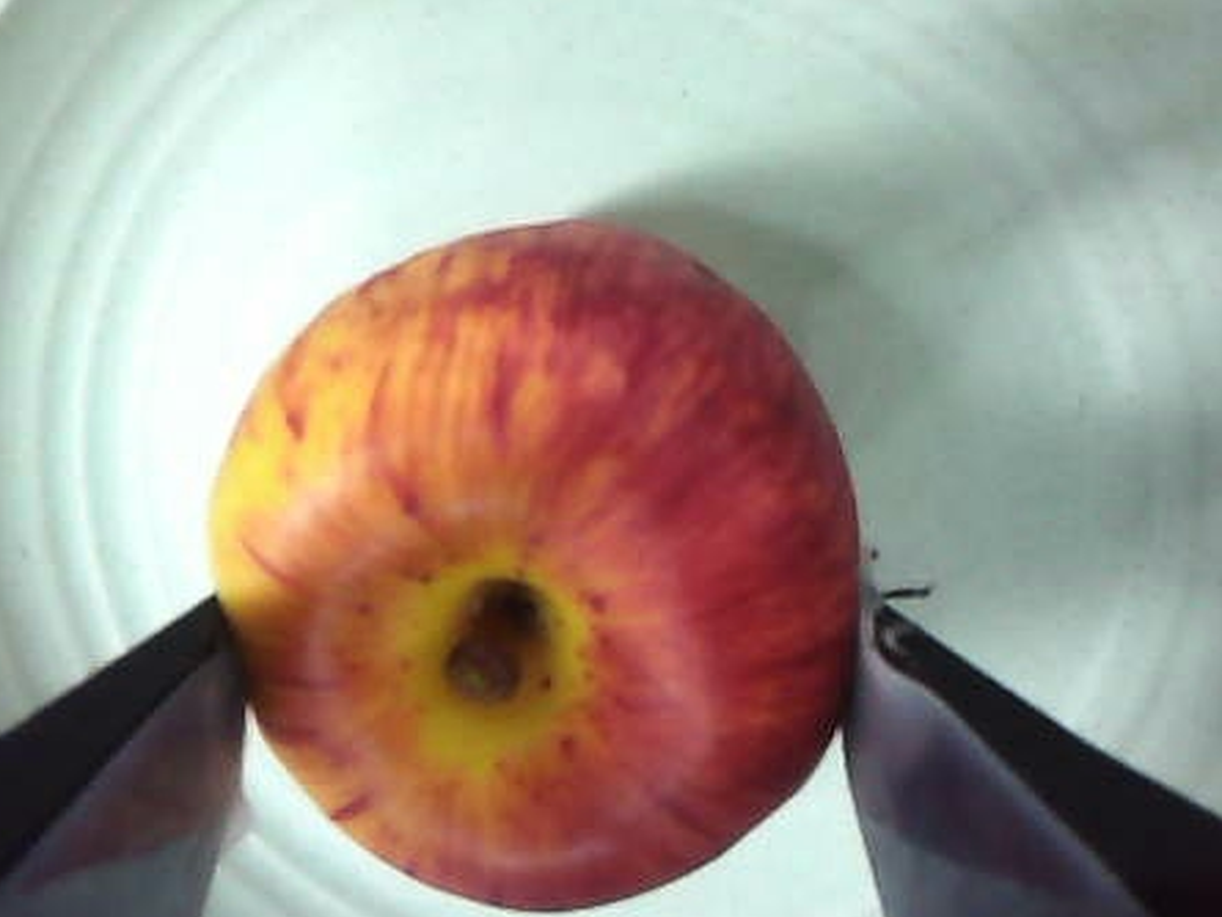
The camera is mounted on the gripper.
### Quick check: width of the apple @ [543, 557]? Answer in cm.
5.8 cm

### depth of the green plate @ [1025, 224]
Answer in cm.
16.3 cm

### how far between the green plate @ [1025, 224] and the apple @ [543, 557]
Answer in cm.
9.1 cm

